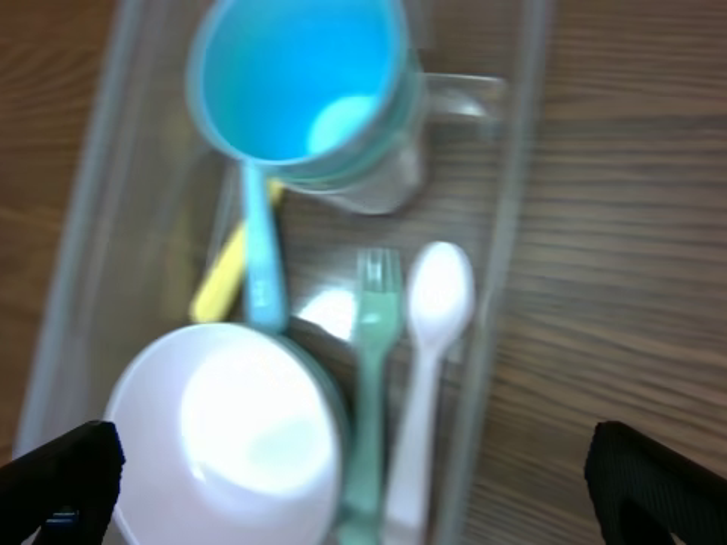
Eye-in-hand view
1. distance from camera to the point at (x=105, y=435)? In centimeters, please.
Approx. 8.9 centimeters
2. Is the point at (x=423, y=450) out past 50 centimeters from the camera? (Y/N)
N
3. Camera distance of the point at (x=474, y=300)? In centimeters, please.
Approx. 26.3 centimeters
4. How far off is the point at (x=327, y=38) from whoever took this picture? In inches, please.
Approx. 7.4 inches
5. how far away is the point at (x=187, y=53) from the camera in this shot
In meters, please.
Approx. 0.331 meters
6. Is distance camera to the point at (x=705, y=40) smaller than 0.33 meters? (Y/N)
Y
